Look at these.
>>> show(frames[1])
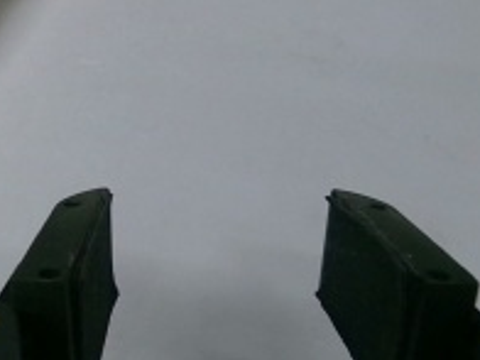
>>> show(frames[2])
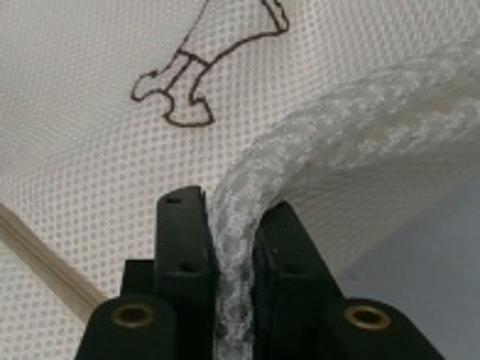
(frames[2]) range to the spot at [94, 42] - 27 cm.
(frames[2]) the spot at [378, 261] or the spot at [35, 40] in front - The spot at [378, 261].
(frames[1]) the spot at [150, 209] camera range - 15 cm.
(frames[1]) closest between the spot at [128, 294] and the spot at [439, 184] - The spot at [128, 294].
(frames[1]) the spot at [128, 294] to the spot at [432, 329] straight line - 8 cm.
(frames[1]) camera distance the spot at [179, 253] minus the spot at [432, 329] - 7 cm.
